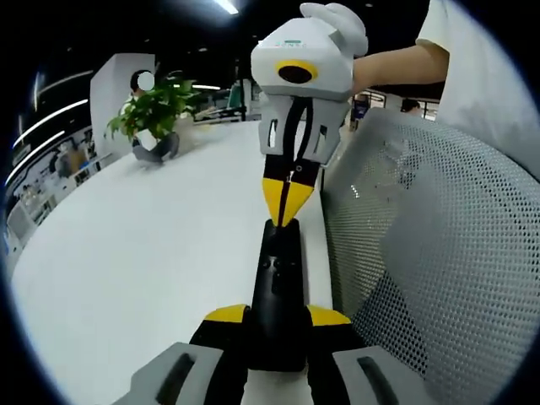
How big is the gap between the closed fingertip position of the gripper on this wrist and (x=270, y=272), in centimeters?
1.5

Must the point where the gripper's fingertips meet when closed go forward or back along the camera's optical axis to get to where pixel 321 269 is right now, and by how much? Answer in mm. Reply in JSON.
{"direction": "forward", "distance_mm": 29}

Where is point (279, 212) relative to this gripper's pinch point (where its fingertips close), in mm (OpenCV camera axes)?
(3, -55, 46)

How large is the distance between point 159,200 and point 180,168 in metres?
0.168

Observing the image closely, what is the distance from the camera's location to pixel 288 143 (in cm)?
15.5

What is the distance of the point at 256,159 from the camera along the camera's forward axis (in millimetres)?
419

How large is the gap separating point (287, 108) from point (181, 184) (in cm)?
27.1

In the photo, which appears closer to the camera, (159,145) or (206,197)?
(206,197)

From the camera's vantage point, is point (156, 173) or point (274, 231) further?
point (156, 173)

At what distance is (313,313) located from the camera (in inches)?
3.63

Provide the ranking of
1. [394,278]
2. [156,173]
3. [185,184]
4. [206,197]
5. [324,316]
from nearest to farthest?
[324,316] → [394,278] → [206,197] → [185,184] → [156,173]

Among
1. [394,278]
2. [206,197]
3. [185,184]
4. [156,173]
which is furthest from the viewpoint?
[156,173]

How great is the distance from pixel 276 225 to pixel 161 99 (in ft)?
1.895

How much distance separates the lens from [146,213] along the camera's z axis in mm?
235

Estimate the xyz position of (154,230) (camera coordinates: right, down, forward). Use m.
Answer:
(-0.169, 0.019, 0.200)

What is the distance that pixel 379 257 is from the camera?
138mm

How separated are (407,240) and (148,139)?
0.738m

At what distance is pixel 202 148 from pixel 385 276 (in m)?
0.640

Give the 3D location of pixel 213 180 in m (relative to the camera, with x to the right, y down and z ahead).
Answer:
(-0.124, -0.068, 0.319)

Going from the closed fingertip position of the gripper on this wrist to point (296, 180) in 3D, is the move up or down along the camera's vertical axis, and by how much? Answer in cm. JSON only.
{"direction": "up", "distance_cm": 8.3}

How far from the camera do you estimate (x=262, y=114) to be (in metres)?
0.144

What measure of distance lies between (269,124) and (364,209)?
0.130 metres

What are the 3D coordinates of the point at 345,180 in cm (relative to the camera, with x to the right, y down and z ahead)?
(9.0, -5.0, 22.9)

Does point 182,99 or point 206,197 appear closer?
point 206,197

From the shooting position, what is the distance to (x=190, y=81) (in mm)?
462

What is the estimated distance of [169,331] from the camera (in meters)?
0.100

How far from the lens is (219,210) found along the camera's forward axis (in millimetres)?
236
